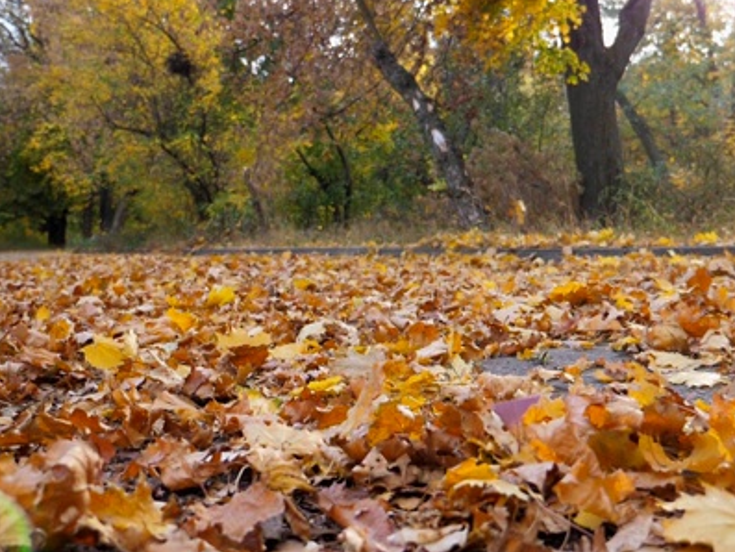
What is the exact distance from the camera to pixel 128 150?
809 inches

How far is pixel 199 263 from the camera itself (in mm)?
9257

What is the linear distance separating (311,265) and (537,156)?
5823 mm

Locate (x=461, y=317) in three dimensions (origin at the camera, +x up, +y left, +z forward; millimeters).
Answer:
(-181, -411, 3295)

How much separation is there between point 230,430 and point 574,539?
88 centimetres

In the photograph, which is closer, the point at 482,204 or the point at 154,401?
the point at 154,401

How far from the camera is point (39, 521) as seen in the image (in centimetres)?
102

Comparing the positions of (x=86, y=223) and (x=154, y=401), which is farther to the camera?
(x=86, y=223)

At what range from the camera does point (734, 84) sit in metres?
24.6

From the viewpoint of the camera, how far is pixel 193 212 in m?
22.8

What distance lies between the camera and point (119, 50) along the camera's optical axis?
19.9 m

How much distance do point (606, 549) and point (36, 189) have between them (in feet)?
115

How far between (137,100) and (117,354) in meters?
19.7

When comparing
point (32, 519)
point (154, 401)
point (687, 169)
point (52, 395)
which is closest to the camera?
point (32, 519)

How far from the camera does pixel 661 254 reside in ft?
20.9

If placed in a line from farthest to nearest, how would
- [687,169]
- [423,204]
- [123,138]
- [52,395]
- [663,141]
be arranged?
[663,141]
[123,138]
[423,204]
[687,169]
[52,395]

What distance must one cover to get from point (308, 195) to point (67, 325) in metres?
17.6

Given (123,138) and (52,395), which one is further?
(123,138)

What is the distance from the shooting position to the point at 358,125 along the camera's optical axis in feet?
59.8

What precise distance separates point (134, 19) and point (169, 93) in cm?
196

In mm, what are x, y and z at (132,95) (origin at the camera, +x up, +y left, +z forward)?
(4816, 6259, 20510)

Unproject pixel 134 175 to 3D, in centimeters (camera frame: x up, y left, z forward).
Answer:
(283, 652, 2153)

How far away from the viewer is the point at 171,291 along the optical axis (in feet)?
16.6
